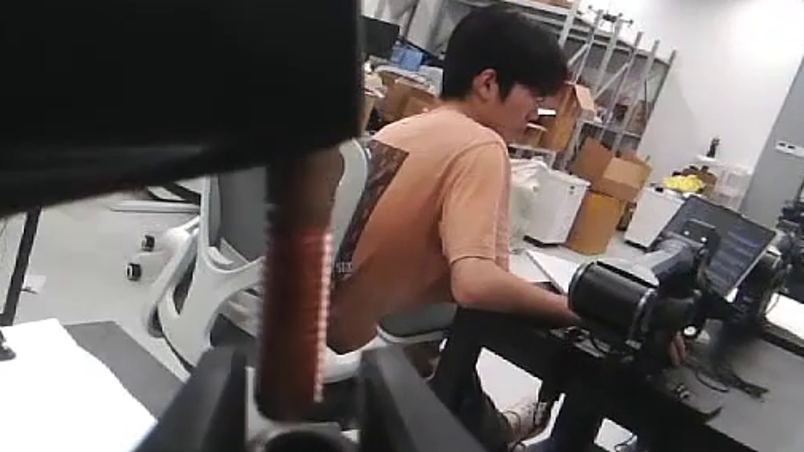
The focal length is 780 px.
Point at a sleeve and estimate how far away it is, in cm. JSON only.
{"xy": [476, 188], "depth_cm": 140.6}
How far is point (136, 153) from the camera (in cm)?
8.4
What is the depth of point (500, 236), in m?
1.380
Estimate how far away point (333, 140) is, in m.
0.090
